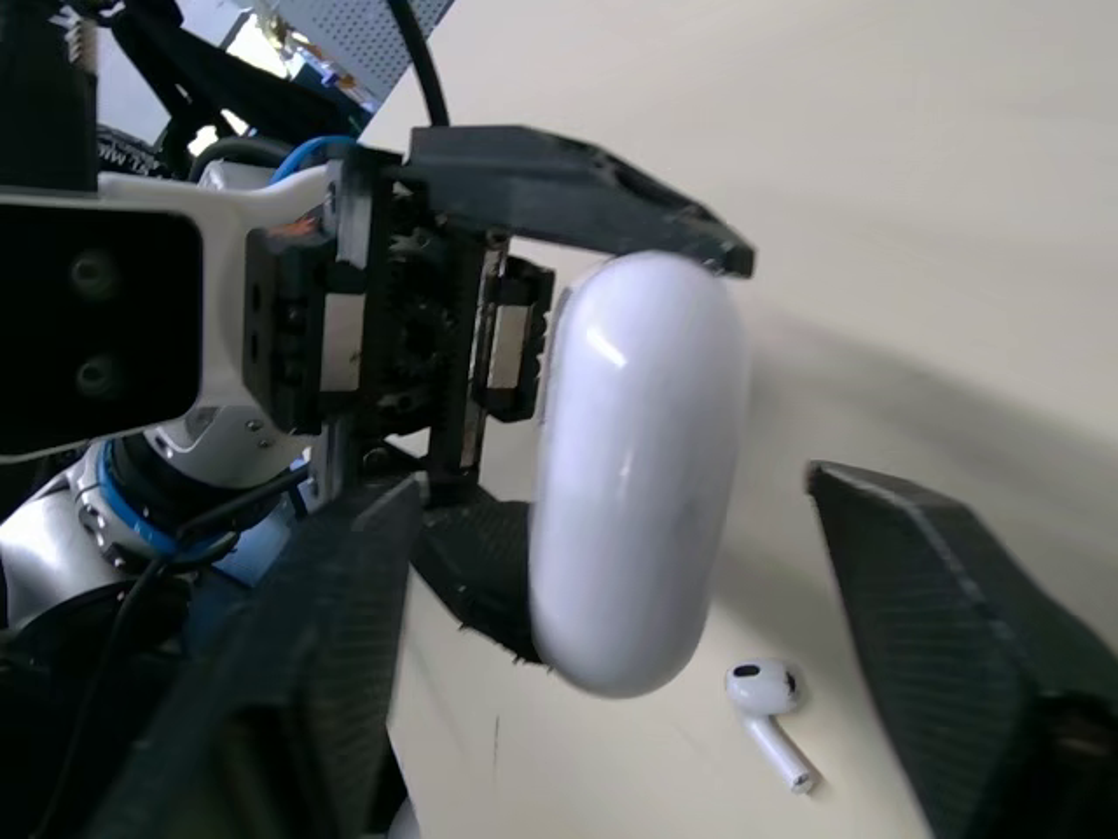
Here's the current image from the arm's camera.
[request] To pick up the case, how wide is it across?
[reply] 23 mm
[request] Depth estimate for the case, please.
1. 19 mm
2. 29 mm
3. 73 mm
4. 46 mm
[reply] 3.
